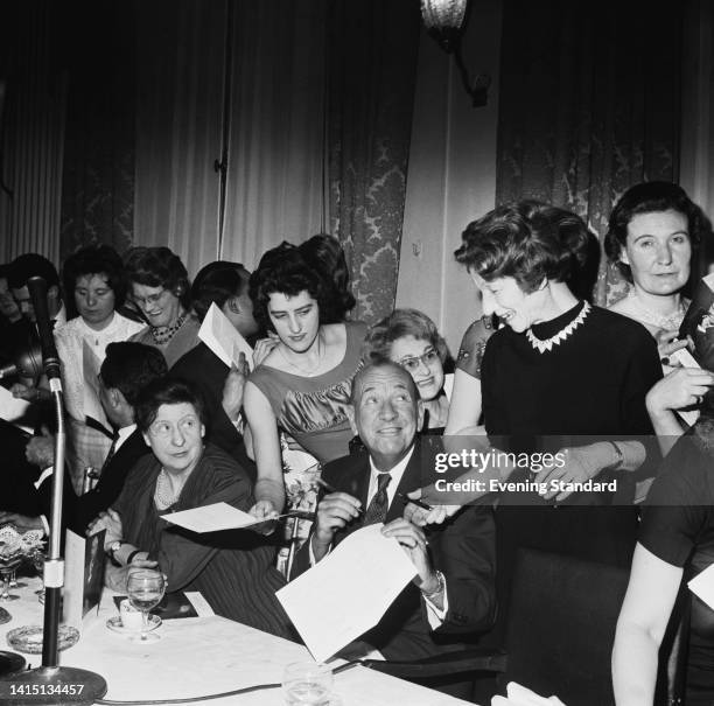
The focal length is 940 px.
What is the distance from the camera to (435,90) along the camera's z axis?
166 inches

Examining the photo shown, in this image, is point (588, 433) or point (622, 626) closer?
point (622, 626)

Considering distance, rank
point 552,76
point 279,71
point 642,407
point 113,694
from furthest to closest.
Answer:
1. point 279,71
2. point 552,76
3. point 642,407
4. point 113,694

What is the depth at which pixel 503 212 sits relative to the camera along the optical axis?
227cm

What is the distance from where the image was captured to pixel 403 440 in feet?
7.97

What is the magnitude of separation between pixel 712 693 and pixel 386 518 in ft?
2.78

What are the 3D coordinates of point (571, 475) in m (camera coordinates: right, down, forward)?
(0.49, 0.28, 2.18)

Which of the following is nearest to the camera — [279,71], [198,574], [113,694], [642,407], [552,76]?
[113,694]

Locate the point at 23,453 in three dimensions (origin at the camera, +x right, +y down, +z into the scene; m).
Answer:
(-1.25, 0.38, 3.53)

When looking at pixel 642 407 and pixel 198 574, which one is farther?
pixel 198 574

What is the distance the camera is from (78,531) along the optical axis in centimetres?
310

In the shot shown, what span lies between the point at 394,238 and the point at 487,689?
2292mm

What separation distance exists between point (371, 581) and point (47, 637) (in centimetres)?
58

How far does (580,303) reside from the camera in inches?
90.5

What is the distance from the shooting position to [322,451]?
3.02 metres

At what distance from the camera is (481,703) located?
2139 millimetres

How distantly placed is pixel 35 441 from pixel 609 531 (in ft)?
7.10

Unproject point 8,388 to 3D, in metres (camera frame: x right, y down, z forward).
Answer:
(-1.30, 0.13, 3.53)

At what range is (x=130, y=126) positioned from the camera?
555 centimetres

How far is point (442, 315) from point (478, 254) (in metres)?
2.00

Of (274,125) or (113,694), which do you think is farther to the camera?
(274,125)

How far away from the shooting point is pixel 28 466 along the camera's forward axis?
3.53 meters

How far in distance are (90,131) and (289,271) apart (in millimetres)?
3185
